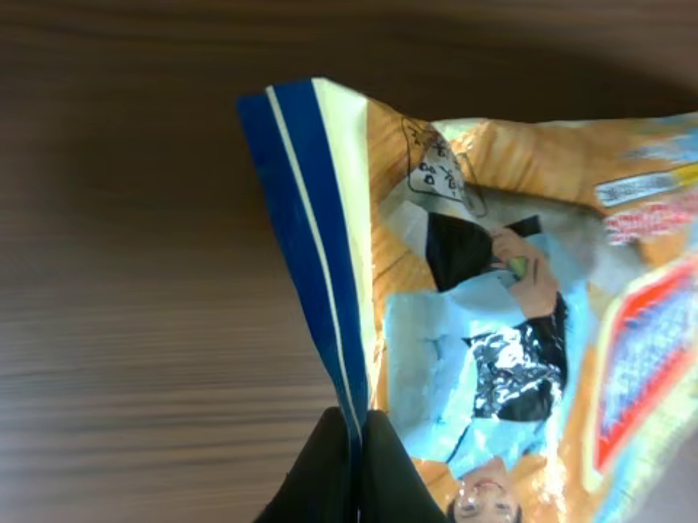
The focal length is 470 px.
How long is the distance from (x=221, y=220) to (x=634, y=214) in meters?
0.15

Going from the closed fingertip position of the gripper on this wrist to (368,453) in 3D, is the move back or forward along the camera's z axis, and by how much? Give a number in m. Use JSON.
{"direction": "back", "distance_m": 0.022}

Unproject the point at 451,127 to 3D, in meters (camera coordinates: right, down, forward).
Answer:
(0.037, -0.048, 0.168)

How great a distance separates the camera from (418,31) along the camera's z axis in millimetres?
166

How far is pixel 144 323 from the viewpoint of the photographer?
0.18 metres

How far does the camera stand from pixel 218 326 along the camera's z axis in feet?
0.61

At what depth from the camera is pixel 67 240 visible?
168mm

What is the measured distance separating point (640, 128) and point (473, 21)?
0.254 ft

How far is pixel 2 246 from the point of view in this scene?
0.17 metres

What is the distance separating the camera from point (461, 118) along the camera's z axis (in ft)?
0.58

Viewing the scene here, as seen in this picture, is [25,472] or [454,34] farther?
[25,472]

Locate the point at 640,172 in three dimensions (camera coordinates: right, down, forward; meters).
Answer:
(0.107, -0.033, 0.170)

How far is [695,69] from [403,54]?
12.1 centimetres

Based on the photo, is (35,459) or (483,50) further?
(35,459)

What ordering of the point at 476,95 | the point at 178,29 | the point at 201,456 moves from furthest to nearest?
the point at 201,456 → the point at 476,95 → the point at 178,29

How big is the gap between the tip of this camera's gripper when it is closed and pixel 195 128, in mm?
119

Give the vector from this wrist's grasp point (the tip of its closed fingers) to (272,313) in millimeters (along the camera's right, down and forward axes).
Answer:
(-31, -14, 93)

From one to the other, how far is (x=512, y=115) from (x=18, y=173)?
0.584ft

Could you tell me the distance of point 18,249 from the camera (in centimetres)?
16.7

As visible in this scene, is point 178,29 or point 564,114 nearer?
point 178,29

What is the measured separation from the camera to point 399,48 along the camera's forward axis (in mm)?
166

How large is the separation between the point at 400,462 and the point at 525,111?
0.15m

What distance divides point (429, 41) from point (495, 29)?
25 millimetres

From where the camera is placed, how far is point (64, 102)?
0.510 ft

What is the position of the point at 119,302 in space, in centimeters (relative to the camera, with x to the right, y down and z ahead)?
(-8.6, 1.6, 17.8)

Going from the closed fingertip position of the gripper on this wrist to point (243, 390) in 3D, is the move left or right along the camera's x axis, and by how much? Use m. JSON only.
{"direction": "left", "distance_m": 0.044}

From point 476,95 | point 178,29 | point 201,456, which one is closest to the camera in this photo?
point 178,29
